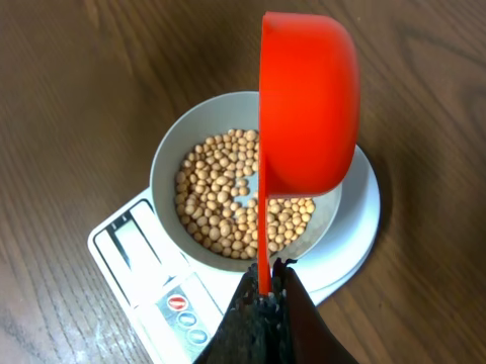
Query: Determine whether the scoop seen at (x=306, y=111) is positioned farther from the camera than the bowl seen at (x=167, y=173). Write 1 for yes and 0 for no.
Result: 0
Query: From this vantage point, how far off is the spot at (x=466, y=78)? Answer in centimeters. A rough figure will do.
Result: The spot at (x=466, y=78) has a depth from the camera of 30 cm.
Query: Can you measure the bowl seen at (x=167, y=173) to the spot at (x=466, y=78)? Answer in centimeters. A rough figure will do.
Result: Taking depth into account, the bowl seen at (x=167, y=173) and the spot at (x=466, y=78) are 30 cm apart.
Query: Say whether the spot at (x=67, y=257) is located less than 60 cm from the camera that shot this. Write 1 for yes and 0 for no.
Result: 1
